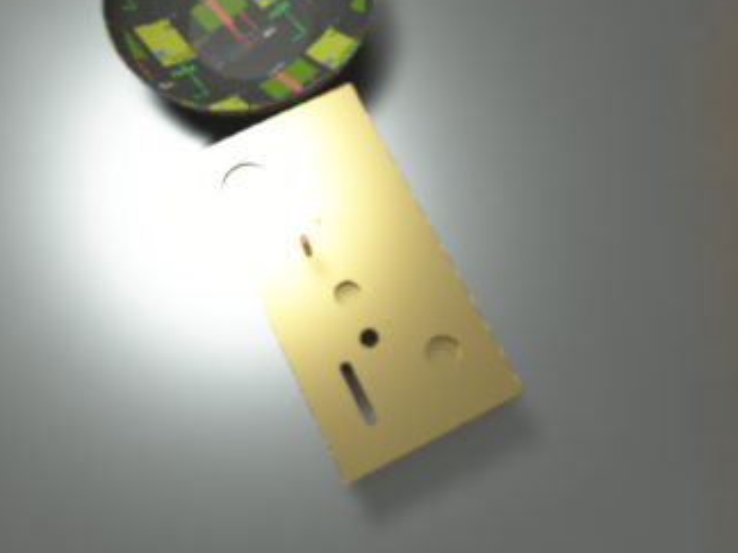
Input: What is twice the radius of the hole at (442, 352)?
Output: about 0.020 meters
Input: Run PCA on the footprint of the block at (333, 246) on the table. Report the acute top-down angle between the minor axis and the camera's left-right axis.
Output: about 23°
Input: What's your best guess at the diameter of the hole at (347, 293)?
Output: about 0.016 meters
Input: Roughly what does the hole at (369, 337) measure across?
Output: about 0.012 meters
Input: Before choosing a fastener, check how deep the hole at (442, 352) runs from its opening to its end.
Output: about 0.008 meters
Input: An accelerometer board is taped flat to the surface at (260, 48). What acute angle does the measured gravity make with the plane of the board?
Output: about 90°
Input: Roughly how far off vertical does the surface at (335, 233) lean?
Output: about 89°
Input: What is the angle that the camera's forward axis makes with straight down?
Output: about 15°
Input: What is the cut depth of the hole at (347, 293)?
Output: about 0.009 meters
